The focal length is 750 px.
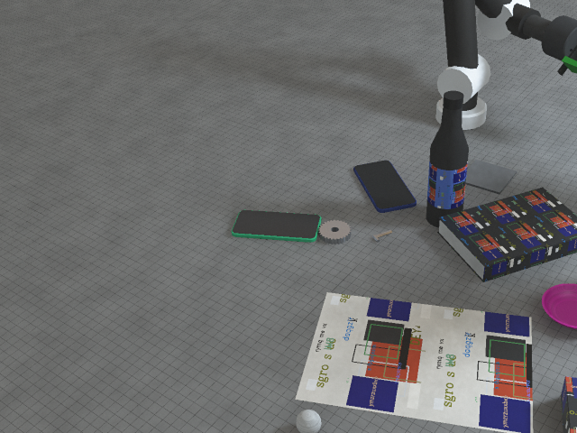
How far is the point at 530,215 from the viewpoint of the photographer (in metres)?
1.22

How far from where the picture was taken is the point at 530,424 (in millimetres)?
933

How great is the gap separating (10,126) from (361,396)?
1051mm

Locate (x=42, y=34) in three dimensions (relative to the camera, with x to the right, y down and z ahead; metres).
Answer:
(-0.671, -0.496, 2.050)

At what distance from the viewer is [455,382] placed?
0.99 m

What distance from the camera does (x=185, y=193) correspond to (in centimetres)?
138.7

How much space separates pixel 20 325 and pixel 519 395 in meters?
0.72

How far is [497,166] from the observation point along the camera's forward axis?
1.39 meters

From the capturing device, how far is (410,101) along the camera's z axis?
1.62 m

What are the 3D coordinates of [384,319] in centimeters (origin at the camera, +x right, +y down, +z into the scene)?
(13.9, 14.9, 109.3)

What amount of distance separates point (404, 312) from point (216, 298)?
0.930ft

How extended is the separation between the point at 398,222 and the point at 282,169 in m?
0.27

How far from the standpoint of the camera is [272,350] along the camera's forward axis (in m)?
1.06

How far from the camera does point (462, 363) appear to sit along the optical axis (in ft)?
3.34

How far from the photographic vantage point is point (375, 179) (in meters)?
1.37

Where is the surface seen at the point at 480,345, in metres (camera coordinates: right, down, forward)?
(0.265, 0.178, 1.042)

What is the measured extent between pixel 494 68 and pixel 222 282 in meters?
0.90

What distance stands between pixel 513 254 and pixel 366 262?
223 mm
